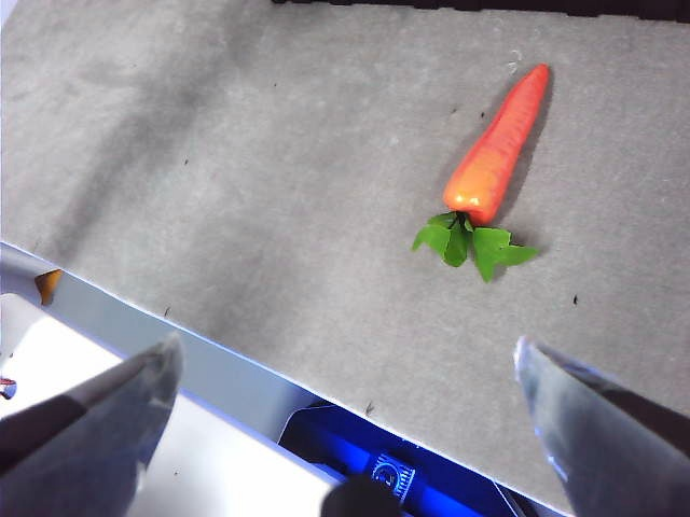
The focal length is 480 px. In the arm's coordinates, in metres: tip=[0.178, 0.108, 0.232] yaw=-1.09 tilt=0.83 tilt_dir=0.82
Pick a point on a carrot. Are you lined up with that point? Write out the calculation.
Carrot: pixel (475, 189)
Going straight down, the gripper lands at: (465, 418)
Error right in the picture ≈ 0.026 m
Error up in the picture ≈ 0.150 m
Picture right, in the arm's axes = (cos(yaw), sin(yaw)) = (cos(-1.09), sin(-1.09)) = (0.462, -0.887)
Picture up, in the arm's axes = (-sin(yaw), cos(yaw)) = (0.887, 0.462)
Move = error right · picture right + error up · picture up = 0.026 · (0.462, -0.887) + 0.150 · (0.887, 0.462) = (0.145, 0.046) m
New position = tip + move = (0.178, 0.108) + (0.145, 0.046) = (0.323, 0.154) m
Distance to move = √(0.145² + 0.046²) = 0.152 m
Lined up (within 0.02 m)? 0.152 ≥ 0.02, so no
